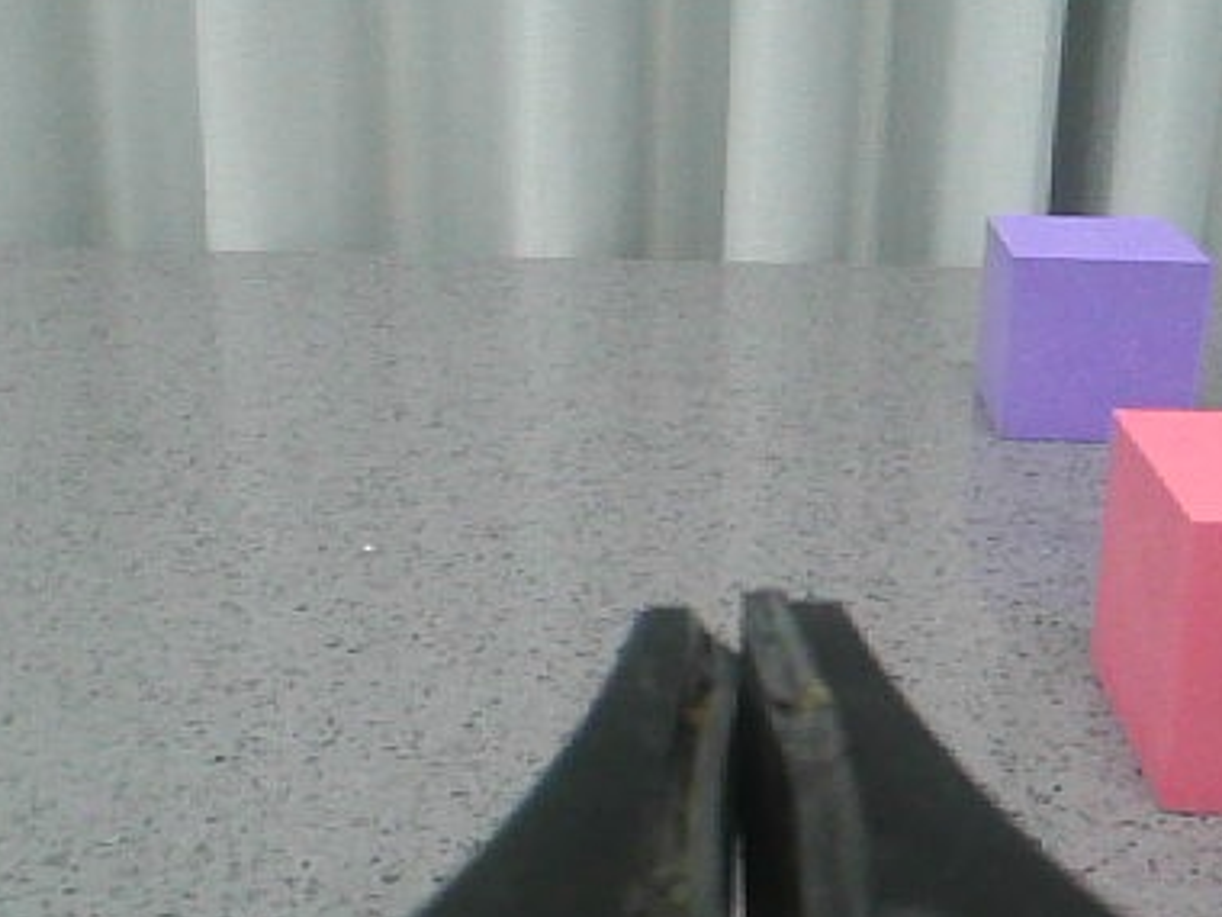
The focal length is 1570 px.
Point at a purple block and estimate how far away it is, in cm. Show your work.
Location: (1091, 300)
Edge pixels: (982, 328), (1204, 328)
Size in the image = 1204 - 982 = 222 px
Real size: about 6.8 cm
Distance from the camera = focal length * real size / size in the image = 1570 * 6.8 / 222 = 48.1 cm
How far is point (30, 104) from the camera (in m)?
0.692
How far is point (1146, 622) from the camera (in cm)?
31.0
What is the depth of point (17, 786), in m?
0.299
